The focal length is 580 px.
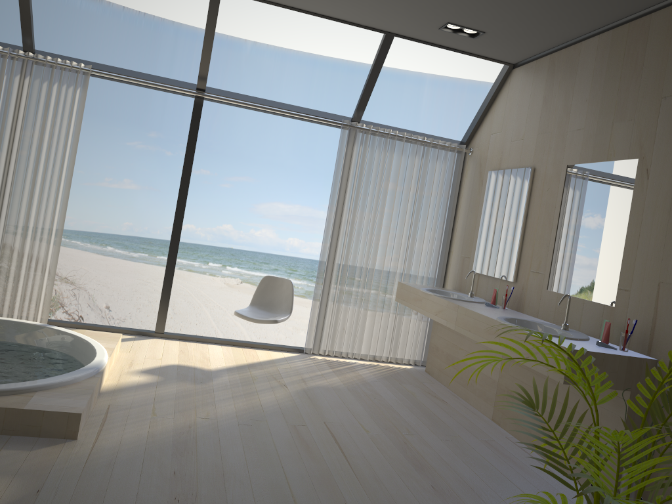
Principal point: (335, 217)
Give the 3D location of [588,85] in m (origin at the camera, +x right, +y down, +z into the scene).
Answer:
(1.69, -0.88, 3.88)

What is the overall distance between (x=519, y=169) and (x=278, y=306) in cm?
220

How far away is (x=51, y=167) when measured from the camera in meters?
4.57

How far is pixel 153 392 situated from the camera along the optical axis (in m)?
3.51

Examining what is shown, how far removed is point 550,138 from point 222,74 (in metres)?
12.1

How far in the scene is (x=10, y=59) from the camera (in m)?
4.46

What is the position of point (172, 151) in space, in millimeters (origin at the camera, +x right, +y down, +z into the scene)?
(-4143, -1650, 14697)

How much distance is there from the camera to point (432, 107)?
50.5 feet

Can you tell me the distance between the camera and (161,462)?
261 cm

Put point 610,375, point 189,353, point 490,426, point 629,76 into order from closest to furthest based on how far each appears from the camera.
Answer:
point 610,375, point 629,76, point 490,426, point 189,353

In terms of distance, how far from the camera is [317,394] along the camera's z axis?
13.2 ft

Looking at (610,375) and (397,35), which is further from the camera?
(397,35)

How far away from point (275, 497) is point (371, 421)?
4.20 ft

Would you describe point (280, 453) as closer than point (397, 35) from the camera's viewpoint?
Yes

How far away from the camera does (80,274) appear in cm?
1400

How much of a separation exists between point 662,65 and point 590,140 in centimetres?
64

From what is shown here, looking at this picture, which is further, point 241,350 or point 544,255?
point 241,350

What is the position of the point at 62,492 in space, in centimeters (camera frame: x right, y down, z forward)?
(-105, 105, 222)

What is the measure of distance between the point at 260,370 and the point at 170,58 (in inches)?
471

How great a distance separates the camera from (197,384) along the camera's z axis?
3.81 meters

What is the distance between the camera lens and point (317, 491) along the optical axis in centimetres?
259

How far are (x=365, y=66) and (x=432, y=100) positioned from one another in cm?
199

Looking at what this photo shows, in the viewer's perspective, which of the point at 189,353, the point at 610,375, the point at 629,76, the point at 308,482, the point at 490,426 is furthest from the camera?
the point at 189,353
